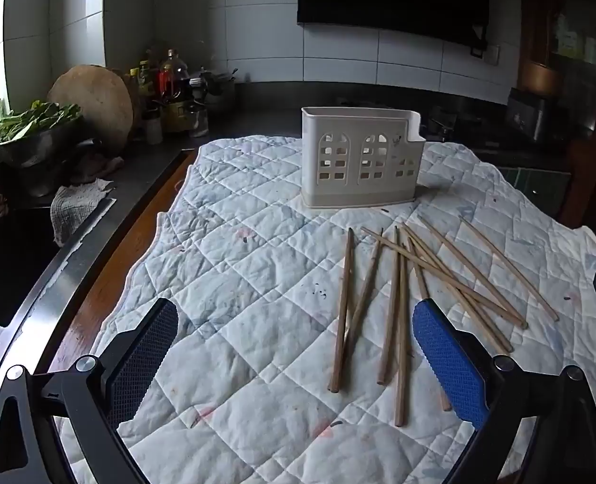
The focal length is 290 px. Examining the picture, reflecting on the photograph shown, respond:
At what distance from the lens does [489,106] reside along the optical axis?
1.15 meters

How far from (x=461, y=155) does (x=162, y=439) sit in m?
0.81

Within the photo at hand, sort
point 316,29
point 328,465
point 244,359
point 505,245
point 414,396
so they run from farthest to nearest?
point 316,29 > point 505,245 > point 244,359 > point 414,396 > point 328,465

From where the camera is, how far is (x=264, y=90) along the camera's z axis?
1.10 metres

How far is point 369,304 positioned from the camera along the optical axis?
288mm

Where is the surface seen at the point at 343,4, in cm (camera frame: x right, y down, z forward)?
(18.1, -91.2, 85.1)

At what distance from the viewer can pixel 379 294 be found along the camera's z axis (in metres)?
0.30

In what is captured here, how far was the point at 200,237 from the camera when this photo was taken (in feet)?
1.24

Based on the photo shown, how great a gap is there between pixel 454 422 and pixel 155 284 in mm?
327

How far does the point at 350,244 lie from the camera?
360mm

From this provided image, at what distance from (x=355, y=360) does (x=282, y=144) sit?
56.7 cm

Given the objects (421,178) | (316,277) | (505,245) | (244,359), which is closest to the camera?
(244,359)

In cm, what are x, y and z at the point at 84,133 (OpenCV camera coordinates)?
(-60.6, -29.4, 62.7)

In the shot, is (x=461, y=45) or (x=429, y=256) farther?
(x=461, y=45)

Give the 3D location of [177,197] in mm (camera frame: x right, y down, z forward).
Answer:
(-211, -75, 479)

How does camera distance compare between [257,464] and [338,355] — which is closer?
[257,464]

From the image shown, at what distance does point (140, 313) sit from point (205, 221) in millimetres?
171

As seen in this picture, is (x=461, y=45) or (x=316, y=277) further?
(x=461, y=45)

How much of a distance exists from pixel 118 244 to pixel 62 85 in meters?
0.60

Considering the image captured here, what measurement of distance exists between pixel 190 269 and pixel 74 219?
1.287ft

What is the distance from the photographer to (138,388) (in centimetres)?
7.3

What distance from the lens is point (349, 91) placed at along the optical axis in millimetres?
1119

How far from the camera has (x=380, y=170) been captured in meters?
0.41
